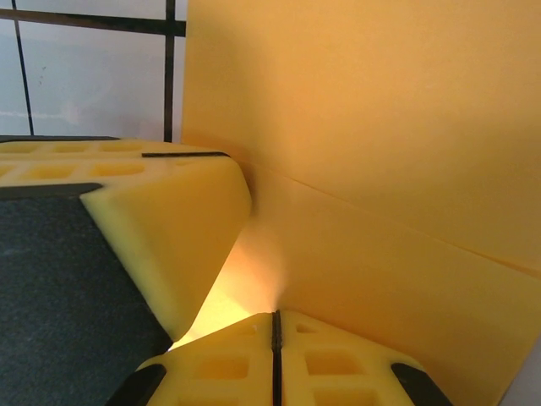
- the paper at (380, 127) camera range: 2.6 inches.
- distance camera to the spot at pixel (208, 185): 2.8 inches.
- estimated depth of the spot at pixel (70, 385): 2.4 inches.
